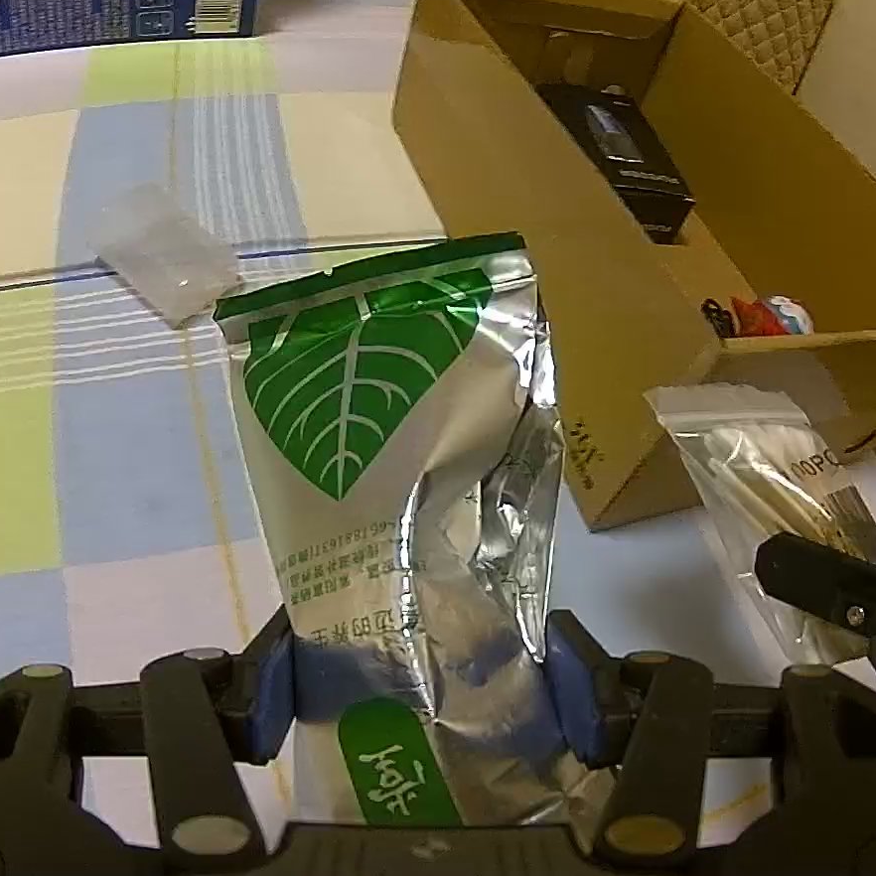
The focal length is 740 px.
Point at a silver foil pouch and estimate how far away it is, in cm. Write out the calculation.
Pixel: (391, 385)
Edge pixels: (275, 567), (554, 522)
Size in pixels = √((554 − 275)² + (567 − 522)²) = 283 px
Physical size ≈ 5.6 cm
Depth = focal length × physical size ÷ size in pixels = 740 × 5.6 ÷ 283 = 14.6 cm
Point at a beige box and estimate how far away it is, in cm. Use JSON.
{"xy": [789, 215], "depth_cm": 42.8}
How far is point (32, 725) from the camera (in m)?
0.076
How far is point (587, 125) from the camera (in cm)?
46.7
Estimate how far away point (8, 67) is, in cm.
45.9
